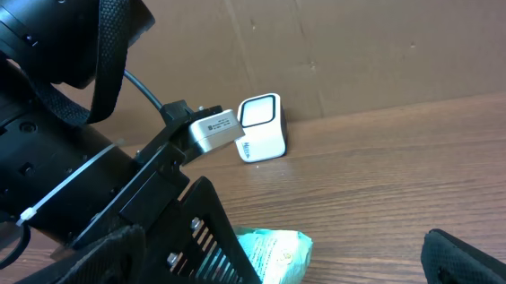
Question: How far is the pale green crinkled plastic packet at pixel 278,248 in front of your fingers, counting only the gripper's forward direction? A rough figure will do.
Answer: Estimated 0.08 m.

